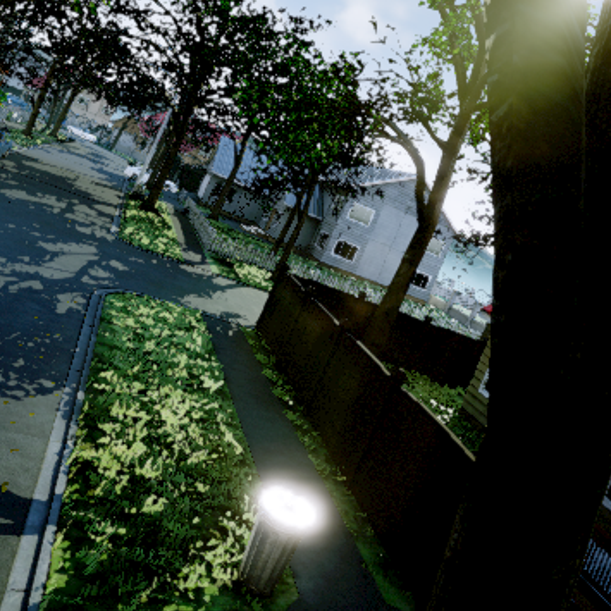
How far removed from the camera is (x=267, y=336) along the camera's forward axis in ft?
56.1

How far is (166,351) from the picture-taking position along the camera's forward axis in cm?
1294

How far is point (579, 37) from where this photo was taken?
146 cm

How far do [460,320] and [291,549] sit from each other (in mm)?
37902

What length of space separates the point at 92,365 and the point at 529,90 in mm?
11044

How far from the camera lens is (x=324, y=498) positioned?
9.81 m

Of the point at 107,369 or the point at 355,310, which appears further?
the point at 355,310

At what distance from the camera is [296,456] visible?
428 inches

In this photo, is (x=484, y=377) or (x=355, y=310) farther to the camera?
(x=355, y=310)

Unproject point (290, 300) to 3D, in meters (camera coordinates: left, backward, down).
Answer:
(0.35, -16.31, -0.25)

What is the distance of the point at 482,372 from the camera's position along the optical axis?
1653cm

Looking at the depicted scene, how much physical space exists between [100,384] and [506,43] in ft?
34.7

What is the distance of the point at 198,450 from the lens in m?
9.62

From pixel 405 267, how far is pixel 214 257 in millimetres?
14035

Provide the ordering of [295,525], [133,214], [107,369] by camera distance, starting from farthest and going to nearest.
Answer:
[133,214]
[107,369]
[295,525]

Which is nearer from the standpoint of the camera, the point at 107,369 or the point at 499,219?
the point at 499,219

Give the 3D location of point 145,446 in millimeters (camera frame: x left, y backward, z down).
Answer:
(2332, -9339, 2038)

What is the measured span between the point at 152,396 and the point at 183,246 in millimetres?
17646

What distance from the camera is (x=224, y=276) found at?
2509cm

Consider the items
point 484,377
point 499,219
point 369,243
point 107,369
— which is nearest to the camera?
point 499,219

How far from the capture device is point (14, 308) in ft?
42.2

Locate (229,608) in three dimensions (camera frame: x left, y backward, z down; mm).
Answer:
(743, -6884, 3234)

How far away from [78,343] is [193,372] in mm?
2363
